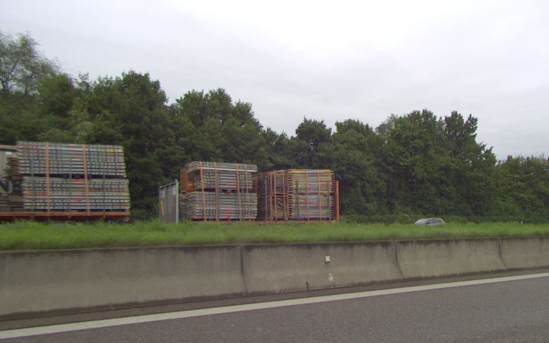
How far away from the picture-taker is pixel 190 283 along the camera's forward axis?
6.42m

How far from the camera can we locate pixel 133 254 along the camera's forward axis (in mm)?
6159

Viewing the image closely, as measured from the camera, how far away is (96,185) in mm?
13866

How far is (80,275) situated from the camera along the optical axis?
575 centimetres

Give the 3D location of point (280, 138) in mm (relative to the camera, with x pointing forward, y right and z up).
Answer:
(43191, 612, 3175)

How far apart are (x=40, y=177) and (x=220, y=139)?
91.1 feet

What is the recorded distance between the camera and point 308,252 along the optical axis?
7.59m

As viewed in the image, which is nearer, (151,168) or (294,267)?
(294,267)

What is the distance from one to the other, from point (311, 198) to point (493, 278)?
9681 mm

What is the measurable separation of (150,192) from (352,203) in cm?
893

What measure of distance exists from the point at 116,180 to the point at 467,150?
52.1 meters

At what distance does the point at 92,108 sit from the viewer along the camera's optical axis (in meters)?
36.0

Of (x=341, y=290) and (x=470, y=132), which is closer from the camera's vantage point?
(x=341, y=290)

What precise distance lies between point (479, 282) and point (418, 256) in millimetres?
1345

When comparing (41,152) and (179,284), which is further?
(41,152)

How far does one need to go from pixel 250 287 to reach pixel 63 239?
2.86 metres

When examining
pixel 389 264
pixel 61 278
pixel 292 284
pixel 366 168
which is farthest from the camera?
pixel 366 168

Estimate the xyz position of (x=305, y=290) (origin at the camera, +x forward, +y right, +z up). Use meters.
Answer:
(7.20, 0.55, -2.00)

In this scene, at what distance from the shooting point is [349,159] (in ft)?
156

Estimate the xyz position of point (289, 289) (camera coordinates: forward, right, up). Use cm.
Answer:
(708, 26, -194)

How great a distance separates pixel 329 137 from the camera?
5025cm

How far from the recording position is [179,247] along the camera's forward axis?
6484mm

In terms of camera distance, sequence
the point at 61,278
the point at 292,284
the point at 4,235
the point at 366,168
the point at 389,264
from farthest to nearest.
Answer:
the point at 366,168 → the point at 389,264 → the point at 292,284 → the point at 4,235 → the point at 61,278
